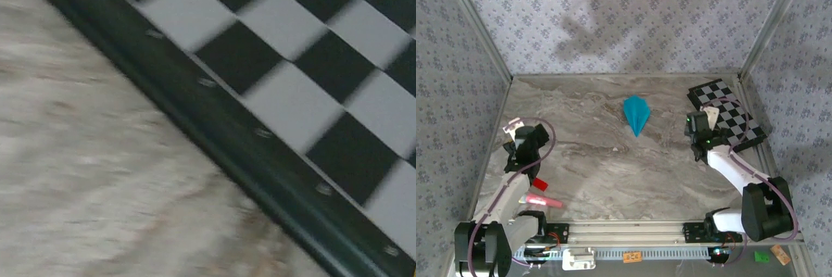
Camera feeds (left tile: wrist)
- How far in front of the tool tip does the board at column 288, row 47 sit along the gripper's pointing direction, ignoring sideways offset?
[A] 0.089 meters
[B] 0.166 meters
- [B]
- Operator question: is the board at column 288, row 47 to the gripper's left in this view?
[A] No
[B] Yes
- [A]
